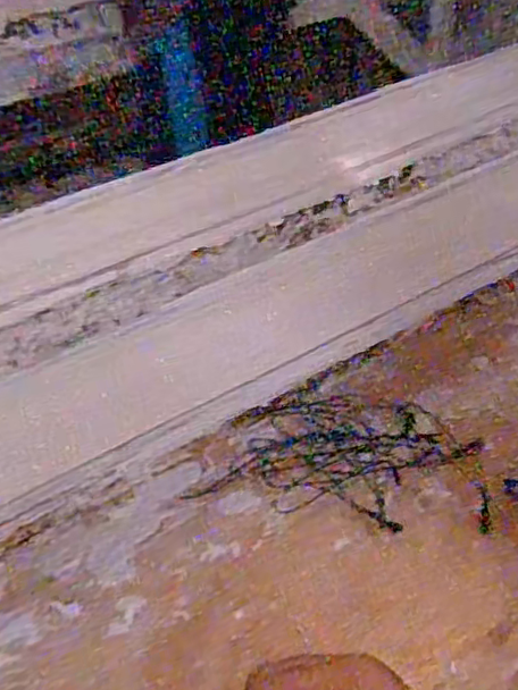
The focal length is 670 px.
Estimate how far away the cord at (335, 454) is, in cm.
46.7
